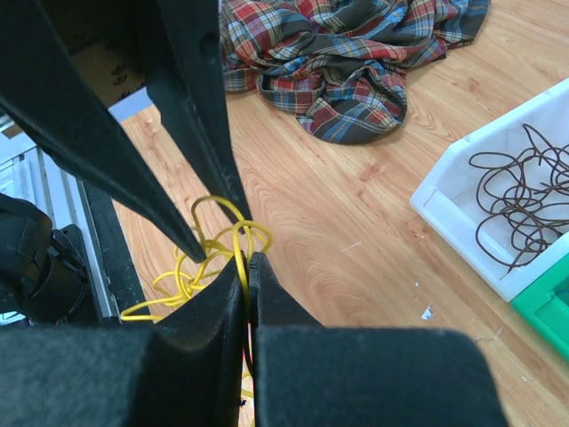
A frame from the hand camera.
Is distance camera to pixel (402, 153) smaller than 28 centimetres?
No.

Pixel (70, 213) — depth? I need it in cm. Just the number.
49.4

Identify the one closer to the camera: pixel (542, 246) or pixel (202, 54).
pixel (202, 54)

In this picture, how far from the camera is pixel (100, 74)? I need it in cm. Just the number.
13.5

